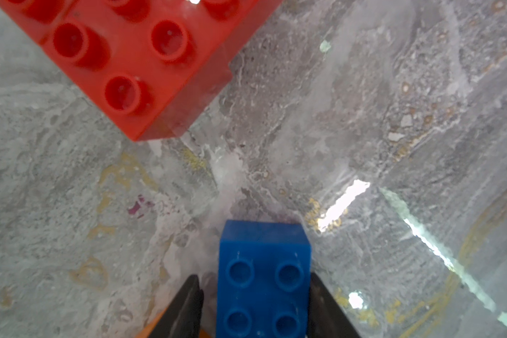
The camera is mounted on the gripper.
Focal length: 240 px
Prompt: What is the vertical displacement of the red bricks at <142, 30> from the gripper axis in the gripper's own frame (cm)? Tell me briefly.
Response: A correction of 9 centimeters up.

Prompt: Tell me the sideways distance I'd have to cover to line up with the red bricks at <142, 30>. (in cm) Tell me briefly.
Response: Approximately 3 centimeters left.

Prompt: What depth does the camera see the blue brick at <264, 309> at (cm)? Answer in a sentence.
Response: I'd estimate 8 centimeters.

